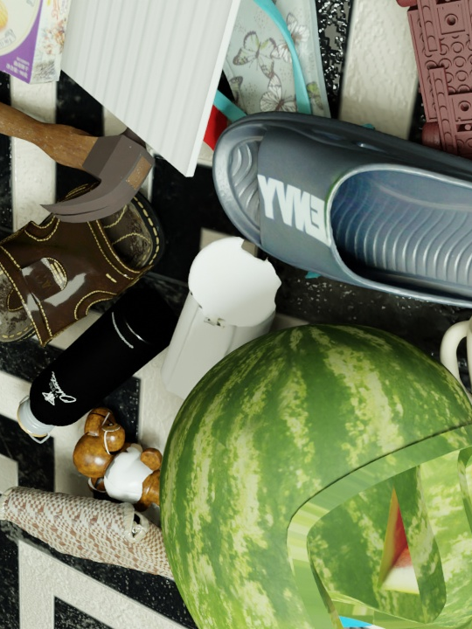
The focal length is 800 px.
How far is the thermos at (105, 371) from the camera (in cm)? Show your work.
Edge pixels: (26, 432), (166, 300)
Real size across the line of sight ~ 18.8 cm
Size in pixels = sqrt((166 - 26)**2 + (432 - 300)**2) = 192 px
Distance from the camera = focal length * real size / size in pixels = 800 * 18.8 / 192 = 78.3 cm
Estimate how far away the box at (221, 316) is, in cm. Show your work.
Edge pixels: (231, 236), (185, 398)
Real size across the line of sight ~ 13.7 cm
Size in pixels = sqrt((231 - 185)**2 + (398 - 236)**2) = 168 px
Distance from the camera = focal length * real size / size in pixels = 800 * 13.7 / 168 = 65.2 cm
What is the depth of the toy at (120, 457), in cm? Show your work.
Edge pixels: (80, 437), (159, 502)
Real size across the line of sight ~ 10.1 cm
Size in pixels = sqrt((159 - 80)**2 + (502 - 437)**2) = 102 px
Distance from the camera = focal length * real size / size in pixels = 800 * 10.1 / 102 = 79.2 cm
